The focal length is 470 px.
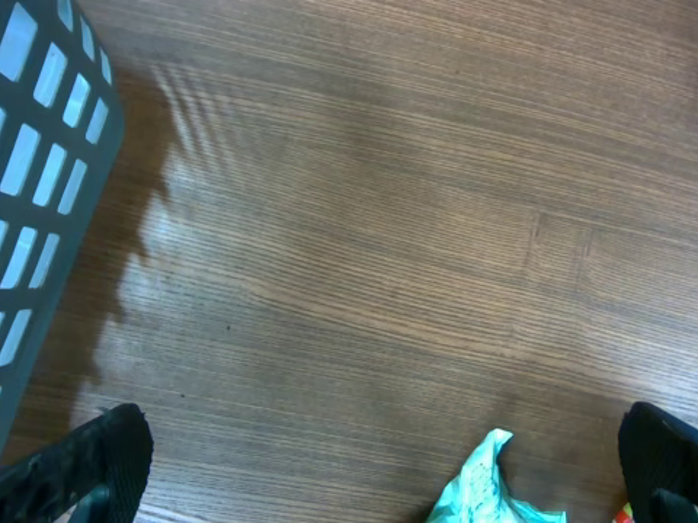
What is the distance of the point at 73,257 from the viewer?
0.897ft

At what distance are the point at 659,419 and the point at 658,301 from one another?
0.255 metres

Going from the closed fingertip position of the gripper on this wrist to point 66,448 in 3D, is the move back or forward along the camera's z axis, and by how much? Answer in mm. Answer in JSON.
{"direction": "back", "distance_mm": 17}

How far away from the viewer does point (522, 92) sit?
29.8 cm

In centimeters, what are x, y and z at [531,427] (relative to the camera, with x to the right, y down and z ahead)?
(11.1, 10.1, 27.7)

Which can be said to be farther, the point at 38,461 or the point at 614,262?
the point at 614,262

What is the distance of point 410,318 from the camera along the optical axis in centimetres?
28.2

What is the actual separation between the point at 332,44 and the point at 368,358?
0.641 ft

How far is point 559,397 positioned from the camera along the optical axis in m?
0.280

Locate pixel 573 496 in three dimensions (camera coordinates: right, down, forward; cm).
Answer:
(13.7, 14.3, 27.4)

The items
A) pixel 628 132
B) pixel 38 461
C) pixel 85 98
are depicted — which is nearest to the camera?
pixel 38 461

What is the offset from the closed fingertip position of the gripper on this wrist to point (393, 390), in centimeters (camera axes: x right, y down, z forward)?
(1.9, 4.2, 18.2)

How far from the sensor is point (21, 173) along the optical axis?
188mm

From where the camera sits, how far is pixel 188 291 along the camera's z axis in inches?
11.00

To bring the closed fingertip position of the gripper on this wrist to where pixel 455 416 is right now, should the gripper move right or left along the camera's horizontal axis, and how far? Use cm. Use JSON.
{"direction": "right", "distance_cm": 5.7}

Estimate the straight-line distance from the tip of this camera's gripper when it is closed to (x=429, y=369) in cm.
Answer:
19.1

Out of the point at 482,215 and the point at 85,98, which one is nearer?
the point at 85,98

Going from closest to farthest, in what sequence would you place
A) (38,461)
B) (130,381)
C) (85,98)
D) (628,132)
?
1. (38,461)
2. (85,98)
3. (130,381)
4. (628,132)

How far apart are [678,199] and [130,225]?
13.58 inches

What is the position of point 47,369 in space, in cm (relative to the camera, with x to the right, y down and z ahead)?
(-16.5, 6.0, 27.3)

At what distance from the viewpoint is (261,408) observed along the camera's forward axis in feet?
0.899

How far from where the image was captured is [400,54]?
0.298m

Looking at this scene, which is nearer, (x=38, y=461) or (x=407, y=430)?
(x=38, y=461)

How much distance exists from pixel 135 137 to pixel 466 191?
0.655ft

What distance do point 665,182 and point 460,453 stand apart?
222 millimetres

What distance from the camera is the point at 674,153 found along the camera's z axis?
0.977 feet

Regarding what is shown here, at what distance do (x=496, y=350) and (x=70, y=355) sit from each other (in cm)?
24.4
